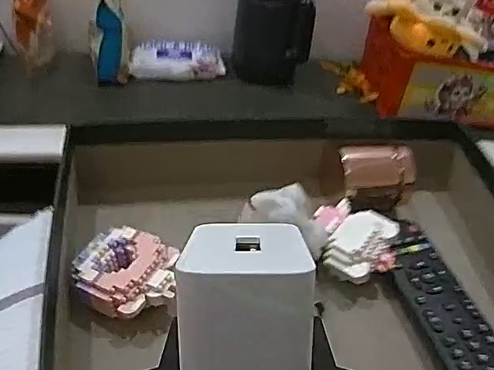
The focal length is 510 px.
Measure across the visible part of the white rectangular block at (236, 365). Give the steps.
Actual size ~ 2.2 cm
Edge pixels: (180, 365), (310, 365)
Size in the image = 310 - 180 = 130 px
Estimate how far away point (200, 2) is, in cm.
103.8
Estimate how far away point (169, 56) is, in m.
1.04
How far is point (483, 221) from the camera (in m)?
0.33
